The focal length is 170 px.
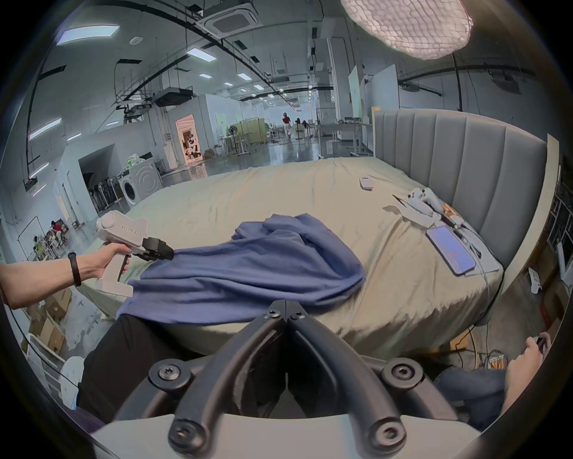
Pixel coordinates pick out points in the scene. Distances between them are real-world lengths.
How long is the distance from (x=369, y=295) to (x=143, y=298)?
0.489 metres

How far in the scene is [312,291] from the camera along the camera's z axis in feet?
0.906

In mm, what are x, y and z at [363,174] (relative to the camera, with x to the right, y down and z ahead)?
(380, -274, 763)

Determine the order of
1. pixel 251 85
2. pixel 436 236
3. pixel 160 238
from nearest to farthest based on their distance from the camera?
pixel 436 236 < pixel 160 238 < pixel 251 85

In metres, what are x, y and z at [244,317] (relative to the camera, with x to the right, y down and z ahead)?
(-0.072, 0.149, 0.258)

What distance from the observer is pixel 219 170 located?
3.953 m

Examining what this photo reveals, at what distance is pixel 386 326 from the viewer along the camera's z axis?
21.4 centimetres

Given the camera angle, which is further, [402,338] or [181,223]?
[181,223]

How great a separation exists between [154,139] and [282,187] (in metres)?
8.172

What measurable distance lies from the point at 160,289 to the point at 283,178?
28.46 inches

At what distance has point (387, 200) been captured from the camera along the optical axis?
0.531 metres

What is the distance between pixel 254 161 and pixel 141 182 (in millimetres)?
2749

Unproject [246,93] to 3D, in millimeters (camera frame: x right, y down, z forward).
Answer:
(-1699, -5706, 5515)

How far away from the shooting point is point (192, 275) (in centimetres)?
34.8

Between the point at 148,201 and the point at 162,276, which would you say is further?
the point at 148,201

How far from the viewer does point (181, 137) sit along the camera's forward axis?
582.4cm

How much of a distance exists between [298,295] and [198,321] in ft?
0.623

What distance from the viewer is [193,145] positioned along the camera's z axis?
6065 mm

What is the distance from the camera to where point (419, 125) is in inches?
19.45

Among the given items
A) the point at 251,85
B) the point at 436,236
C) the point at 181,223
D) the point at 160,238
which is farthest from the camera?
the point at 251,85

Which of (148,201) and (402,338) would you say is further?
(148,201)

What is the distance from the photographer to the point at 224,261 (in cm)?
38.4

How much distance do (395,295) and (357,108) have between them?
14.093 ft
